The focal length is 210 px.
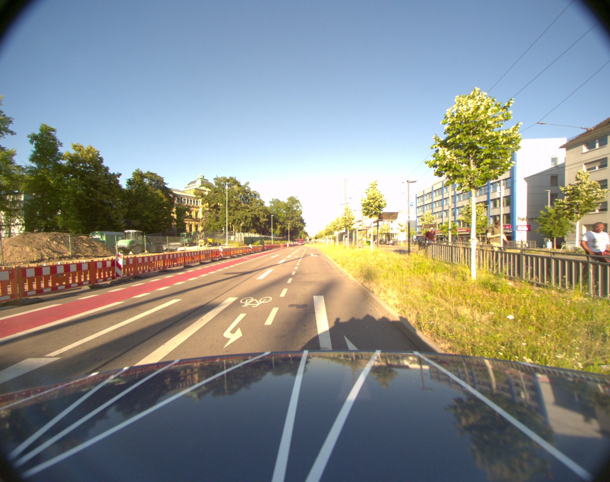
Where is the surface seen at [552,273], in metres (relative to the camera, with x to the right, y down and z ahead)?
(5.87, 0.71, 5.10)

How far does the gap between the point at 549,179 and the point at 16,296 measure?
63.4m

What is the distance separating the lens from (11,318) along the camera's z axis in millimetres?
5364

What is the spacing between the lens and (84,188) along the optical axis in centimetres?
3636

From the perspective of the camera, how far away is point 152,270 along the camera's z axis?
11852 mm

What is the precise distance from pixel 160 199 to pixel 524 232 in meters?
71.0

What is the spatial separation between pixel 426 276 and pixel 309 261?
10263 millimetres

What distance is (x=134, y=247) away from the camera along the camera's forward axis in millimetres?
23122

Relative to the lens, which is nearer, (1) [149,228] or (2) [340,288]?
(2) [340,288]

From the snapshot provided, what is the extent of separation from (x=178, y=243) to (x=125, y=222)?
31.2ft

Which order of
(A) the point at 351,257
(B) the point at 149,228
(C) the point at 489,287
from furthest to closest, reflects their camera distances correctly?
(B) the point at 149,228 > (A) the point at 351,257 > (C) the point at 489,287

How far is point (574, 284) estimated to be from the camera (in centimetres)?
463

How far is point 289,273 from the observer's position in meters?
11.1

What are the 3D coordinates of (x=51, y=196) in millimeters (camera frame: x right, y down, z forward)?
(-36345, -6670, 30541)

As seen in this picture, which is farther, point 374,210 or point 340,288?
point 374,210

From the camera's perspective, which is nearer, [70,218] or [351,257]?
[351,257]

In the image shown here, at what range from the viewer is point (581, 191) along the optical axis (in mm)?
14648

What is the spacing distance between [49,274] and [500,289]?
44.0ft

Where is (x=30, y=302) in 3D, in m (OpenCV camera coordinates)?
(-8.93, 1.91, 6.94)

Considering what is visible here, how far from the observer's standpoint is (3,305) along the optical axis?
19.7 ft

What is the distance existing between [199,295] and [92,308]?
2.66m

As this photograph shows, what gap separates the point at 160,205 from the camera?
44.3 meters

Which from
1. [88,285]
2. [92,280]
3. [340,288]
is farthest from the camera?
[92,280]
